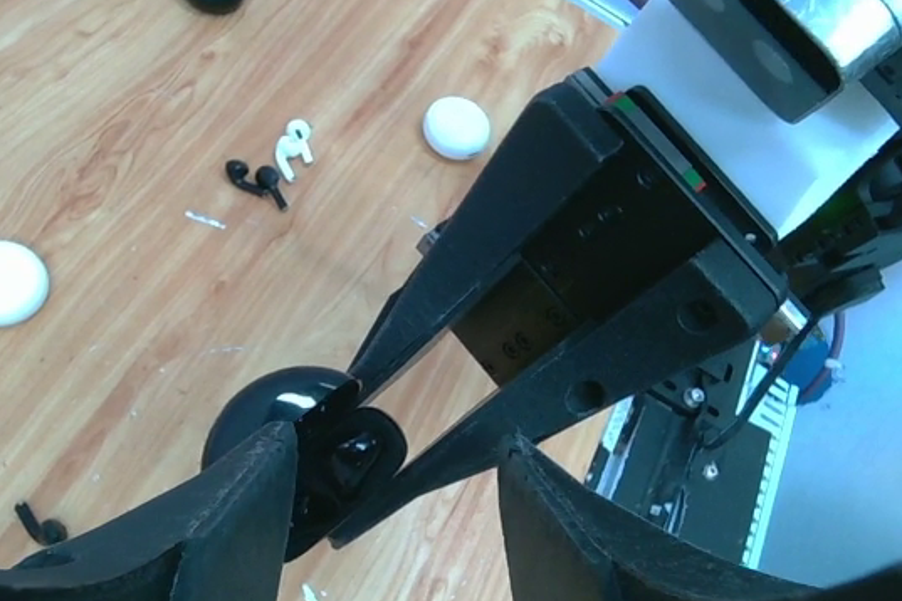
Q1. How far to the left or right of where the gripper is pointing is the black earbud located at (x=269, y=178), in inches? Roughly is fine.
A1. left 3 in

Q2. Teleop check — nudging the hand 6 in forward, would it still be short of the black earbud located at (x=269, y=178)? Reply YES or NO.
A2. YES

